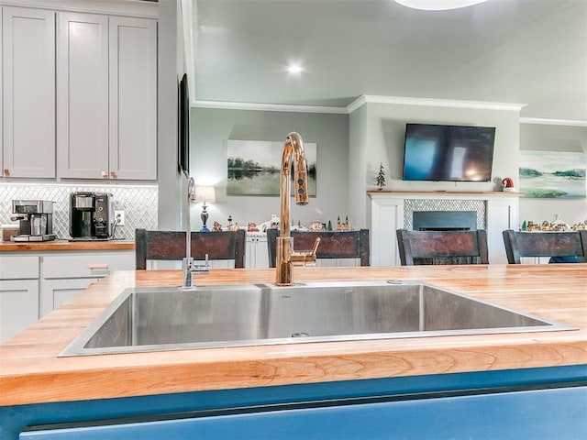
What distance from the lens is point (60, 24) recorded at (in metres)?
2.64

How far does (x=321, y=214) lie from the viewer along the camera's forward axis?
6.02 meters

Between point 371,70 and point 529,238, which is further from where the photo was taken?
point 371,70

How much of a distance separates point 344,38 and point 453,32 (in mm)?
928

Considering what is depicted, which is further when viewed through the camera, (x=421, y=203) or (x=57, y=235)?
(x=421, y=203)

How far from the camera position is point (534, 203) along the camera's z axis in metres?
6.61

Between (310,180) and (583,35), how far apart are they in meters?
3.45

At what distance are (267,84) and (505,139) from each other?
11.6 ft

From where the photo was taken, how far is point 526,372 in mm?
522

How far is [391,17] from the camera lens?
3.23 meters

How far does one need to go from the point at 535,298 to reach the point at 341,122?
5499 mm

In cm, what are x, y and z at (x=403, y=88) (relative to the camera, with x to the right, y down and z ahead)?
(135, -162, 503)

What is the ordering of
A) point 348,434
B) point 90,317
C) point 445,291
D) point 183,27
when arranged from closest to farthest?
1. point 348,434
2. point 90,317
3. point 445,291
4. point 183,27

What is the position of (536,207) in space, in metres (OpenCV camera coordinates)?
(3.93, -0.20, 6.61)

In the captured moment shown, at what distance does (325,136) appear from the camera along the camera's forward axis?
6023 millimetres

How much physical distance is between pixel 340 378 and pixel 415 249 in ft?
4.10

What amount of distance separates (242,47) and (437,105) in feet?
10.0

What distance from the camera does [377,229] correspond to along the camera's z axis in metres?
5.32

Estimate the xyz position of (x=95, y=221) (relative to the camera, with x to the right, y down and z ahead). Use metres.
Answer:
(-1.29, 0.01, 2.67)

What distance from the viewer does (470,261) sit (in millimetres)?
1951

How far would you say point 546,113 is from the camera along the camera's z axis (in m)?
6.25

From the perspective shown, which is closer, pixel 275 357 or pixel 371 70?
pixel 275 357

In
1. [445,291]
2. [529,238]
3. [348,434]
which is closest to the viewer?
[348,434]
